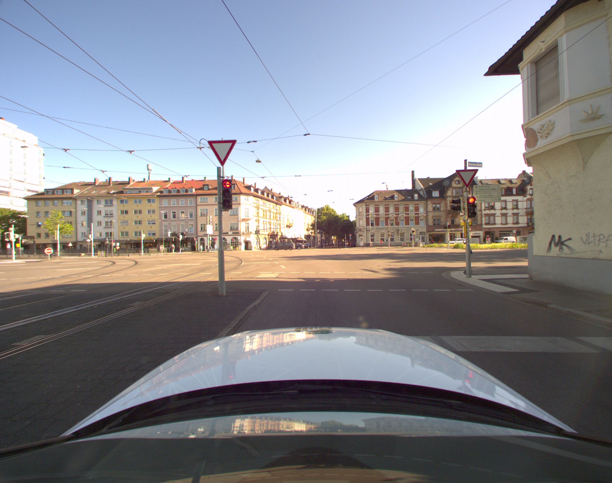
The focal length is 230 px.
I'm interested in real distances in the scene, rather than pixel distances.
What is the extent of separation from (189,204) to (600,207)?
215ft

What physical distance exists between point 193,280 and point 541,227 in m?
12.3

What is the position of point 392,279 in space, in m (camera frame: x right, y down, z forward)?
(3.21, 1.50, 8.90)

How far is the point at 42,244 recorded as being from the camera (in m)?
58.9

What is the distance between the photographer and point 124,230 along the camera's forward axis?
5851 centimetres

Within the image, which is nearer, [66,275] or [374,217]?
[66,275]

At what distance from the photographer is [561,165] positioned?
660cm

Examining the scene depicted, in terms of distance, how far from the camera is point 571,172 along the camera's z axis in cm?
641

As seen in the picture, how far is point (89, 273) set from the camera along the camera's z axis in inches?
466

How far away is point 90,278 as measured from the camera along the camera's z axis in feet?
33.4

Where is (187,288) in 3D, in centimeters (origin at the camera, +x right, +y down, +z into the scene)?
(-389, 152, 722)

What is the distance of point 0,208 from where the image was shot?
71.9 m

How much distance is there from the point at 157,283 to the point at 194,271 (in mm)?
3335

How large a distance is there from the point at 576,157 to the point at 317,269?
946cm

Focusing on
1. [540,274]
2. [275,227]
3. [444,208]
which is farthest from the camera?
[275,227]

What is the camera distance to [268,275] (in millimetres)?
9820

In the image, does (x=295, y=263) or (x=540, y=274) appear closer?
(x=540, y=274)

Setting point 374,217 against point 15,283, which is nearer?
point 15,283

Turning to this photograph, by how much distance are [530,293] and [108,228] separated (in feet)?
256

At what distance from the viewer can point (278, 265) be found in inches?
551

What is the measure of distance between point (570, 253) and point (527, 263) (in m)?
1.29

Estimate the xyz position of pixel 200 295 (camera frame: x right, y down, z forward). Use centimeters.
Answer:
(-304, 150, 633)

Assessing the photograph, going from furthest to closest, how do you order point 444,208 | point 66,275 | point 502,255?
point 444,208
point 502,255
point 66,275
